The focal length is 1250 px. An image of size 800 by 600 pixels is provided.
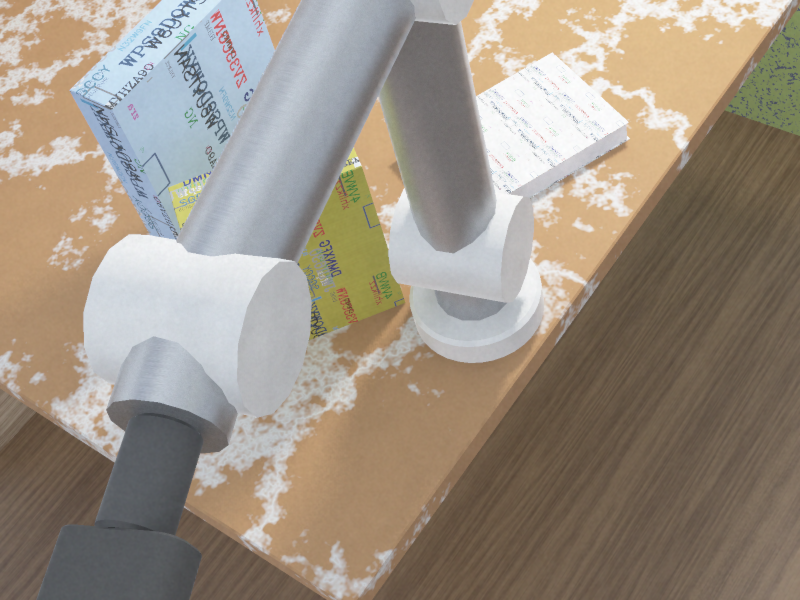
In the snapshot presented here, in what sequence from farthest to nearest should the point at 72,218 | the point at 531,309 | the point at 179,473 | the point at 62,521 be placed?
the point at 62,521
the point at 72,218
the point at 531,309
the point at 179,473

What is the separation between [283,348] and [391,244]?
1.149 ft

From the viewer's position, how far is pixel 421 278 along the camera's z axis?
1.10 m

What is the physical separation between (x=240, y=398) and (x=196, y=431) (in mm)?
32

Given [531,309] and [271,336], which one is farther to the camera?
[531,309]

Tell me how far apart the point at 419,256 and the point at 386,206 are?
0.747 feet

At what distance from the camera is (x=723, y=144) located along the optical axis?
2.10 metres

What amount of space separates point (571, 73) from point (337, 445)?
0.48 m

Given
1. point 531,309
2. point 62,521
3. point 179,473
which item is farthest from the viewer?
point 62,521

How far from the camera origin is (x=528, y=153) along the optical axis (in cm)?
127.5

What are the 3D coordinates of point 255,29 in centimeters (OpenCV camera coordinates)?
(-13.5, -25.2, 116.4)

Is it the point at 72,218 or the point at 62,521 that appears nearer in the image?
the point at 72,218

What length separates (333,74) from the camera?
0.78 metres

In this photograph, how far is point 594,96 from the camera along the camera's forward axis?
1.30 metres

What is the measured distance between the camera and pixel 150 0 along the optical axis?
1.58 meters

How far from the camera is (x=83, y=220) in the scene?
1.38m

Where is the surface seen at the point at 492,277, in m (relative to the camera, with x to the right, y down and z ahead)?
(0.079, -0.019, 1.067)

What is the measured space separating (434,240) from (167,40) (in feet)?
0.96

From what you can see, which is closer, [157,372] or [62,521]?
[157,372]

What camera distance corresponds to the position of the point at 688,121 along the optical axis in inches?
50.90

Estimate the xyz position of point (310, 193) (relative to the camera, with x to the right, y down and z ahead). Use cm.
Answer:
(-5.5, -6.6, 77.2)

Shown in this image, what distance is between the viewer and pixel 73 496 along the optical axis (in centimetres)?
193.8

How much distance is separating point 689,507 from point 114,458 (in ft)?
2.87
